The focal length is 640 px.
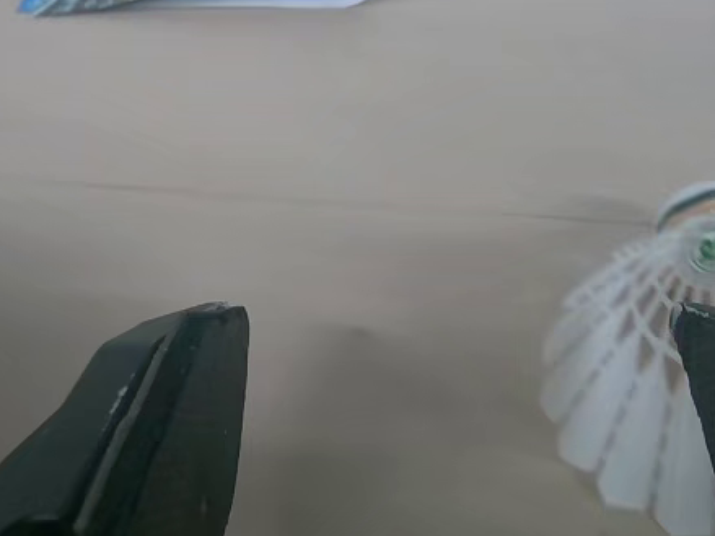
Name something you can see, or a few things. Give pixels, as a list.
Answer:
- white shuttlecock [671, 360]

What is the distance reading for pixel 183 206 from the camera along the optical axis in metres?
0.147

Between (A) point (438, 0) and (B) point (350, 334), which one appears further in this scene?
(A) point (438, 0)

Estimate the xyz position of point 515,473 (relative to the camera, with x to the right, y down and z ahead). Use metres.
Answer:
(0.026, 0.034, 0.104)

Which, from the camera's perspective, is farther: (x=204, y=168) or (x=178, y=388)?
(x=204, y=168)

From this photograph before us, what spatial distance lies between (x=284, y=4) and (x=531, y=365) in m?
0.166

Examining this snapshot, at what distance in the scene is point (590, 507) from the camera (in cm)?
10.0

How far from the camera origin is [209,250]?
0.137 meters

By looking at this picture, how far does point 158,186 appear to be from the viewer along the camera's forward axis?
152 mm

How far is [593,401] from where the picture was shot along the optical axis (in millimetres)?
115

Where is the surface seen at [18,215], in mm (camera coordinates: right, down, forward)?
(-75, -12, 144)

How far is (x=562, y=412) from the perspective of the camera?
113 millimetres

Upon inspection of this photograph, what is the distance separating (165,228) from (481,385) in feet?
0.249

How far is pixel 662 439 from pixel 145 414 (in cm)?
8.9

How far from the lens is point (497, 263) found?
136mm

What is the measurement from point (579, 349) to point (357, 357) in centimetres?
4.4

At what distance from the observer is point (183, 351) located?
0.075 meters
